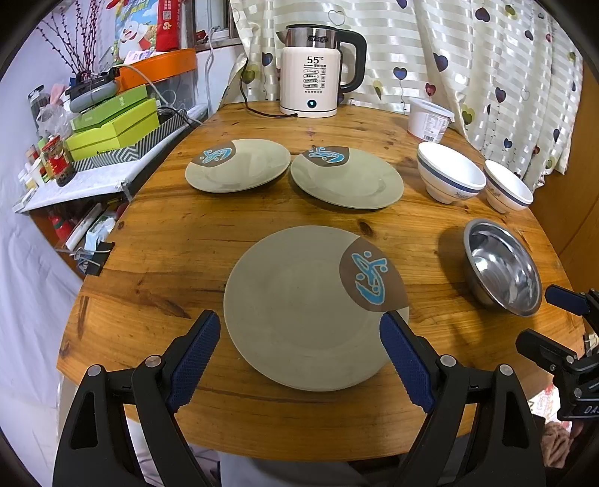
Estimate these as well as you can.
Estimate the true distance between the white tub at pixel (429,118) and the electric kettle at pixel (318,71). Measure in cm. 26.4
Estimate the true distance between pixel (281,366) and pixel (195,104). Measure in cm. 82.3
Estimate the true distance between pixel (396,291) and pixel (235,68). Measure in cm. 65.8
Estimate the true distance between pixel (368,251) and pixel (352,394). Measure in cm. 12.7
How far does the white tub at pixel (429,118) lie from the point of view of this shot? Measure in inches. 15.2
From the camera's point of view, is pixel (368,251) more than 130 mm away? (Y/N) Y
